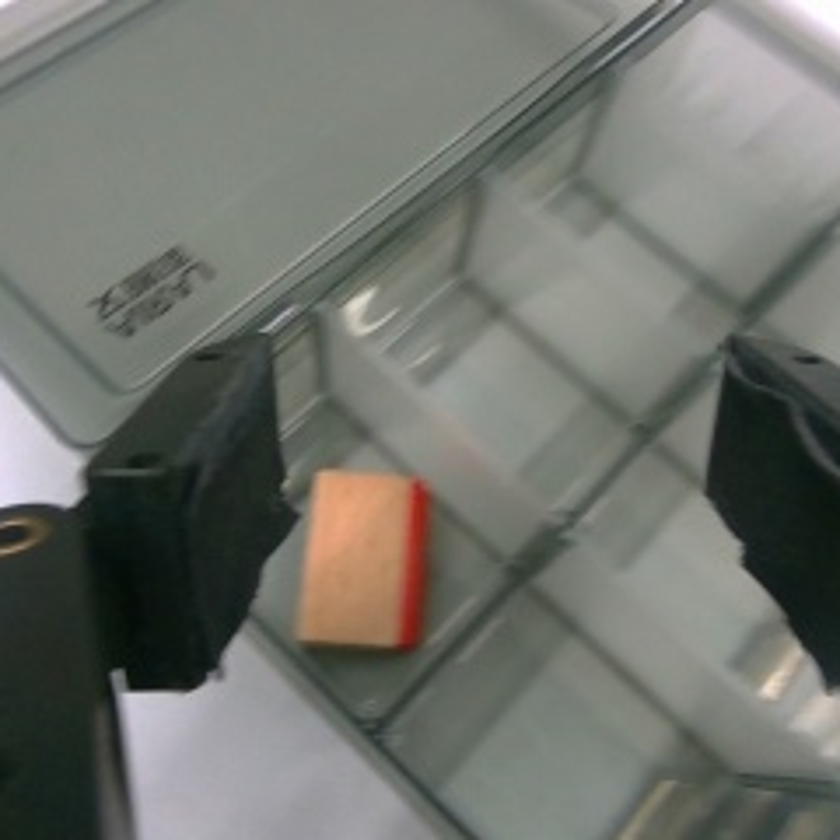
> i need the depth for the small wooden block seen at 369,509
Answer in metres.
0.157
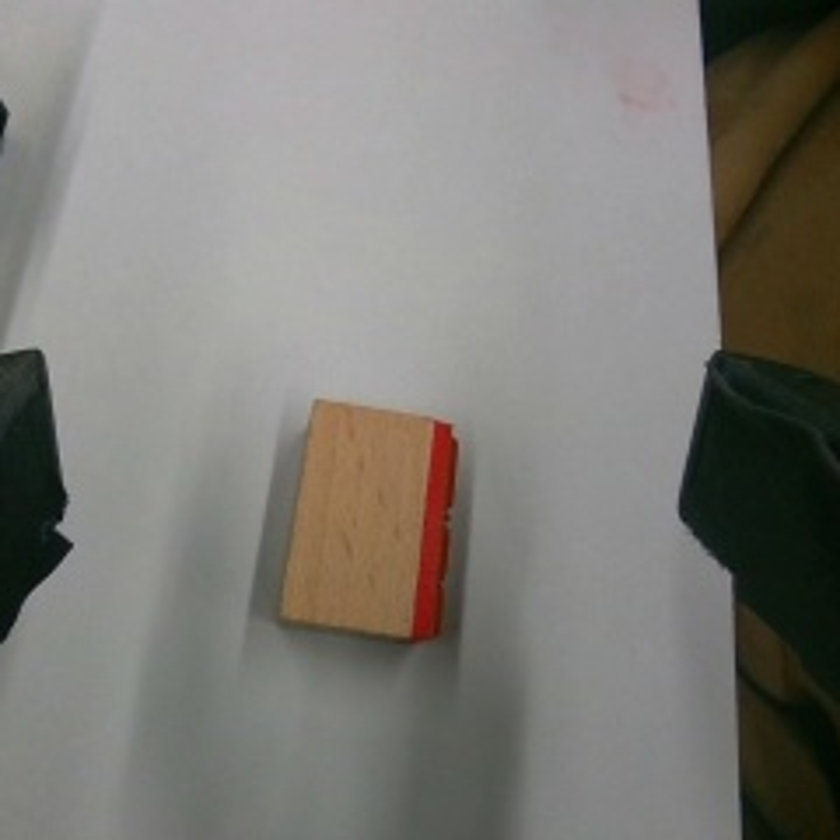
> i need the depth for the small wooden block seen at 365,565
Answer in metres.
0.114
